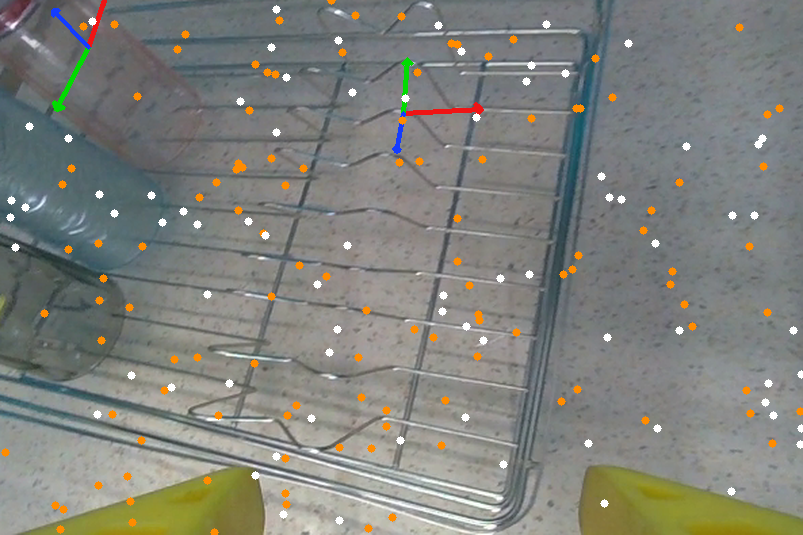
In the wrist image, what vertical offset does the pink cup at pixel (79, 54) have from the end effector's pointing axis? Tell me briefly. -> Looks like 2.5 in up.
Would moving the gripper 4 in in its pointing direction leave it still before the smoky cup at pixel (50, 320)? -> yes
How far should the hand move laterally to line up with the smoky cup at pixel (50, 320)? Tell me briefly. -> It comes to 9.8 in to the left.
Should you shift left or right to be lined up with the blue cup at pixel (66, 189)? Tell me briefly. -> Easy: left.
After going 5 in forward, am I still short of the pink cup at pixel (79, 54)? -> yes
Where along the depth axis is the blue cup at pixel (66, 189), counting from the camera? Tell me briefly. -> It's 13.1 in away.
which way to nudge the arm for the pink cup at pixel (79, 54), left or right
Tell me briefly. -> I'm going with left.
